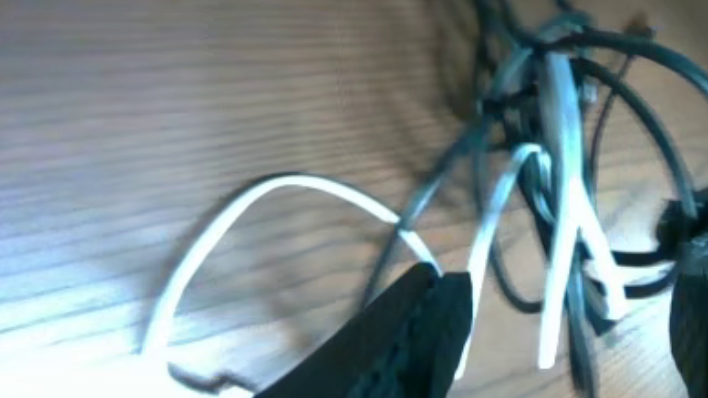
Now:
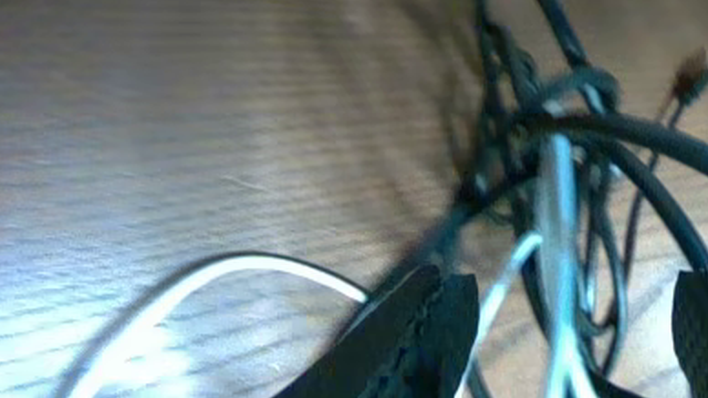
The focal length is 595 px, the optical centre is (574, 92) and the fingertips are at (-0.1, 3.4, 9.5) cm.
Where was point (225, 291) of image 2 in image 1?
[278, 203]
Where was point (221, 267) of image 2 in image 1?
[274, 183]
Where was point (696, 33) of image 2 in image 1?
out of view
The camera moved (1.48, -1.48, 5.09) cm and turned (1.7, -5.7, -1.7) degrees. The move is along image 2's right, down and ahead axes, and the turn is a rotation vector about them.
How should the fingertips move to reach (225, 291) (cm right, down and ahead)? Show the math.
Same point in image 1: (278, 203)
Lens distortion: small
Without the rotation = (278, 203) rotated by (-1.7, 5.7, 1.7) degrees = (344, 209)
Shift in x = 344 - 225 = 119 px
Pixels from centre = 344 - 574 = -230 px
Depth = (focal length * move right - pixels from centre * move ahead) / shift = (595 * 1.48 - (-230) * 5.09) / 119 = (880.6 - (-1170.7)) / 119 = 2051.3 / 119 = 17.2 cm
Right of the camera = (x - centre x) * depth / focal length = (225 - 574) * 17.2 / 595 = -10.1 cm
Down from the camera = (y - centre y) * depth / focal length = (291 - 92) * 17.2 / 595 = 5.8 cm
From the fingertips = (right, down, depth) - fingertips = (-10.1, 5.8, 17.2) - (-0.1, 3.4, 9.5) = (-10.0, 2.4, 7.7) cm
If I closed now, would that point be between the fingertips? no
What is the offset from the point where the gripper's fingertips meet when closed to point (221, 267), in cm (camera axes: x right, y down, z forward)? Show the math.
Same point in image 1: (274, 183)
Lens distortion: small
Without the rotation = (274, 183) rotated by (-1.7, 5.7, 1.7) degrees = (341, 189)
Shift in x = 341 - 221 = 120 px
Pixels from centre = 341 - 574 = -233 px
Depth = (focal length * move right - pixels from centre * move ahead) / shift = (595 * 1.48 - (-233) * 5.09) / 120 = (880.6 - (-1185.97)) / 120 = 2066.57 / 120 = 17.2 cm
Right of the camera = (x - centre x) * depth / focal length = (221 - 574) * 17.2 / 595 = -10.2 cm
Down from the camera = (y - centre y) * depth / focal length = (267 - 92) * 17.2 / 595 = 5.1 cm
From the fingertips = (right, down, depth) - fingertips = (-10.2, 5.1, 17.2) - (-0.1, 3.4, 9.5) = (-10.1, 1.7, 7.7) cm
If I closed now, would that point be between the fingertips? no
